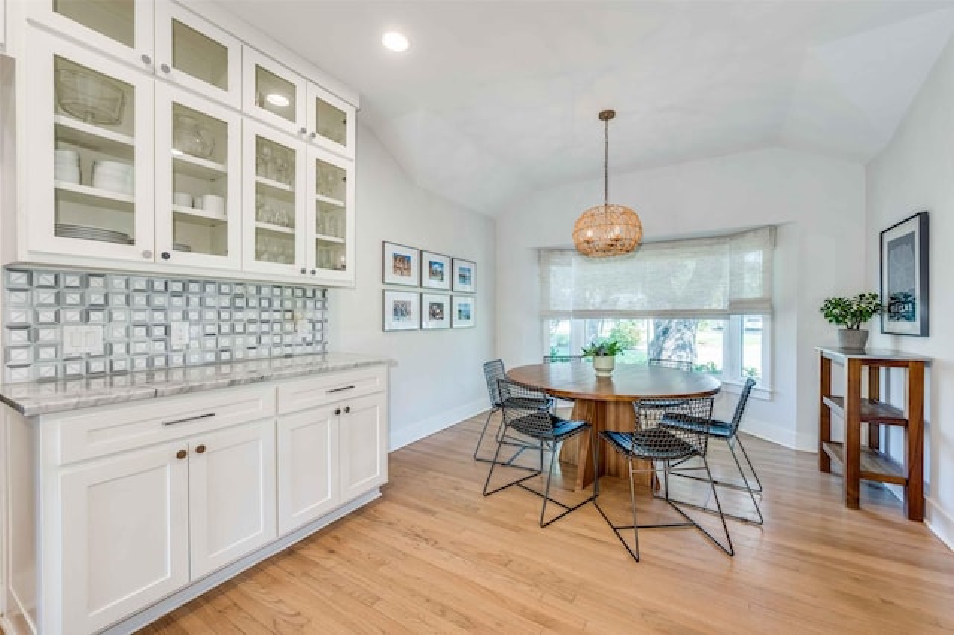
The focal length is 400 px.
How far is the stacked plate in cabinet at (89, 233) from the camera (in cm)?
159.3
